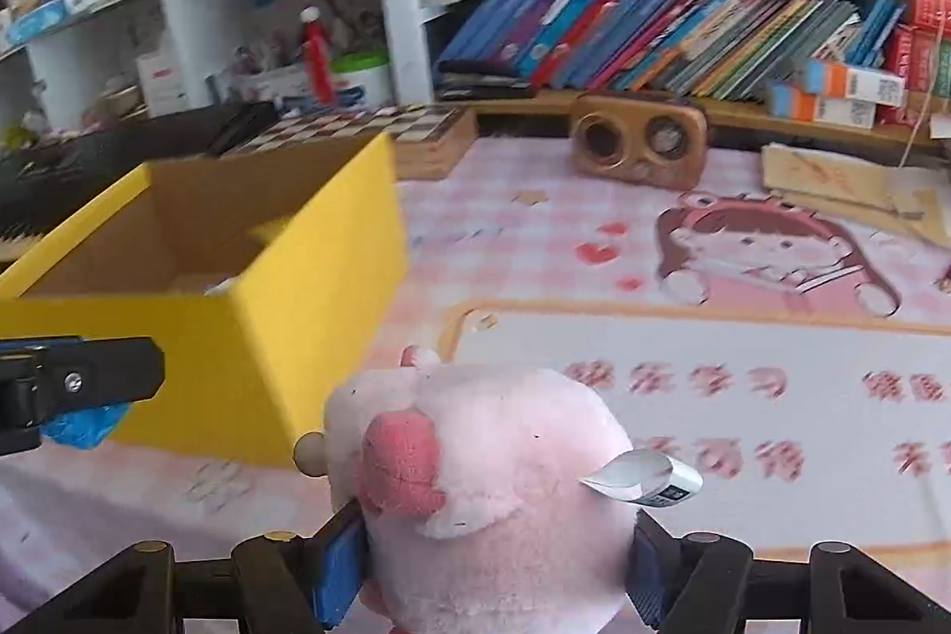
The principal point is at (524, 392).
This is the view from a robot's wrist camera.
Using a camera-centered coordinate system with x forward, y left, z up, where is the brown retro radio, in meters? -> (0.539, -0.158, 0.221)
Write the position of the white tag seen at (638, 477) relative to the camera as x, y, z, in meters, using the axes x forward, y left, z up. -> (0.106, -0.027, -0.020)
